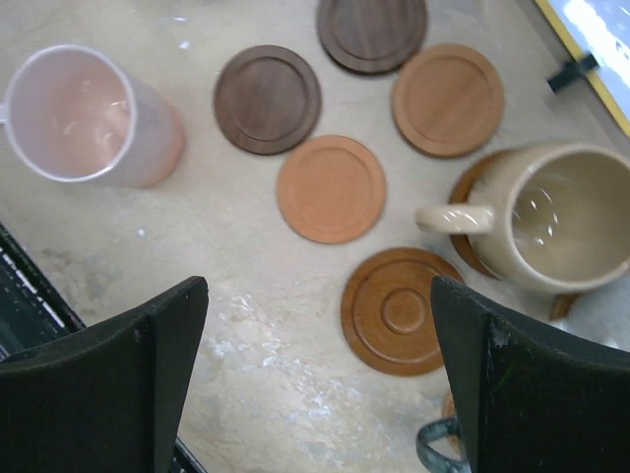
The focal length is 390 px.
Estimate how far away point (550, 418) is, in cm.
7.2
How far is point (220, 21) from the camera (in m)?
0.32
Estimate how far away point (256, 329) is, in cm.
34.1
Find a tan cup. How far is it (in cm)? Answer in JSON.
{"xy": [543, 219], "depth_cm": 30.9}
